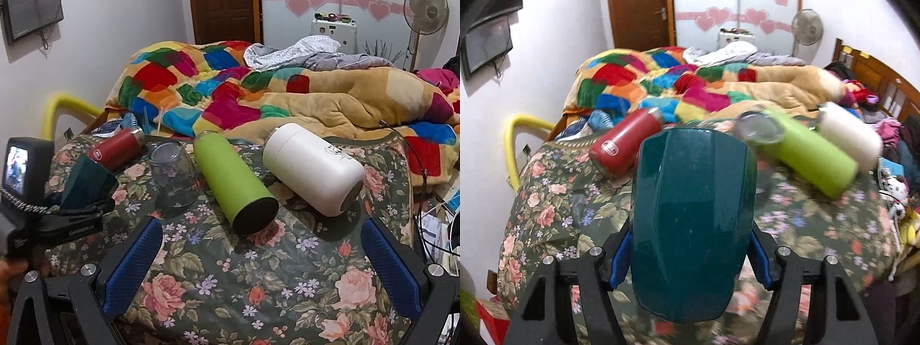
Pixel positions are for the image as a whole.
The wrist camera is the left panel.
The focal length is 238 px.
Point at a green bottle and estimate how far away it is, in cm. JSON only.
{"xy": [233, 184], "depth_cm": 29.2}
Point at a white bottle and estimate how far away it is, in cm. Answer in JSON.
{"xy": [311, 168], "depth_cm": 28.6}
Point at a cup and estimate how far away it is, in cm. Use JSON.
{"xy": [87, 182], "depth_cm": 23.2}
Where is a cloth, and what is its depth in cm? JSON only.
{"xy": [267, 282], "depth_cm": 24.8}
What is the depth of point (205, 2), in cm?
236.4
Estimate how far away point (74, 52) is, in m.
1.074
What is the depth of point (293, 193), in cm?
34.8
